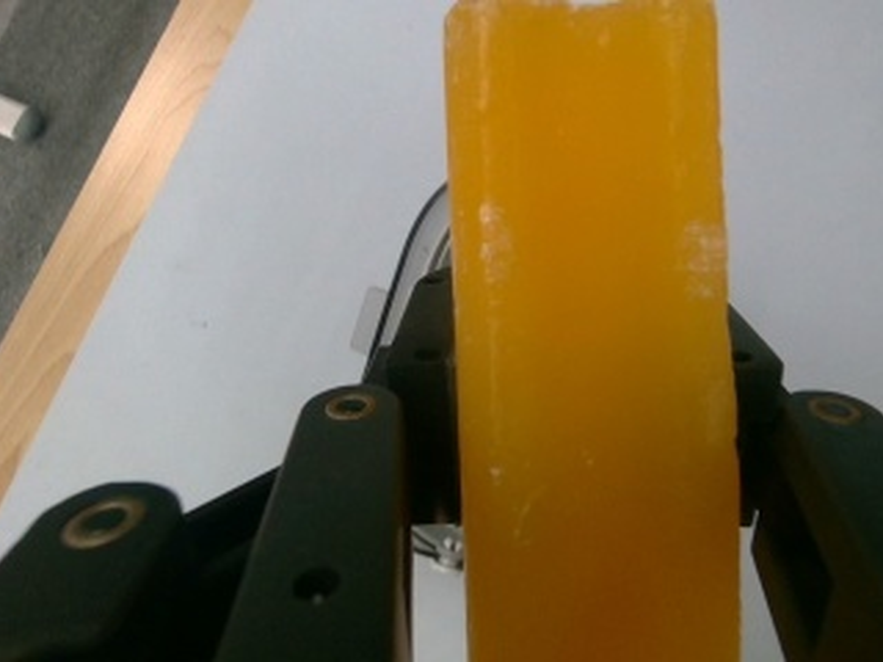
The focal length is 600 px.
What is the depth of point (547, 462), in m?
0.074
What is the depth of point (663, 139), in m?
0.075
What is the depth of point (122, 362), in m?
0.266
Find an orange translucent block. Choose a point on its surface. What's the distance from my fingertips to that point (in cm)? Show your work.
Where the fingertips would meet: pixel (545, 305), depth: about 10.8 cm
Orange translucent block: pixel (580, 78), depth: about 7.5 cm
Ahead = object depth - fingertip depth = 7.5 - 10.8 = -3.3 cm
Right of the fingertips: about 0.3 cm
Down from the fingertips: about -2.7 cm
Straight-line distance = sqrt(ahead^2 + right^2 + down^2) = sqrt((-3.3)^2 + 0.3^2 + (-2.7)^2) = 4.3 cm
